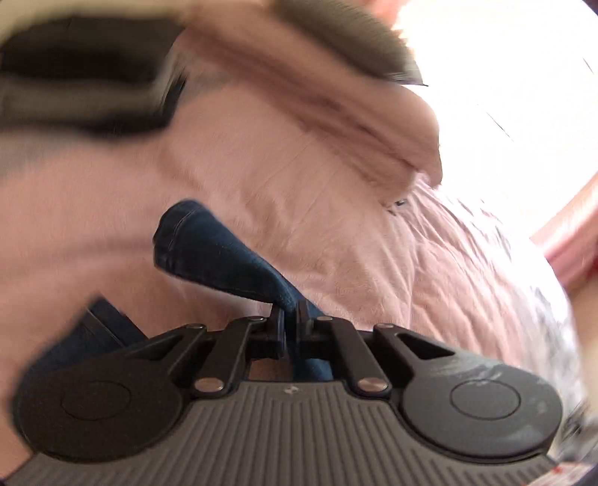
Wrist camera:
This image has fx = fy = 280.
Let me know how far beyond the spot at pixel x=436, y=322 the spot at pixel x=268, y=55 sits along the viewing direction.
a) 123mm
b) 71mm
a) 123mm
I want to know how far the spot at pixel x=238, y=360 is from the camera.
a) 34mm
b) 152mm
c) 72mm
c) 72mm
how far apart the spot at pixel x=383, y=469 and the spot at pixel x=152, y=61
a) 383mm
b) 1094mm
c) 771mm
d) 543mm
a) 383mm
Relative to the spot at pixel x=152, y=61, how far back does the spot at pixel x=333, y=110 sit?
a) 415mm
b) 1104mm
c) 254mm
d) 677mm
c) 254mm
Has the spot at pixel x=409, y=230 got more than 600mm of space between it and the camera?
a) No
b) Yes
a) No
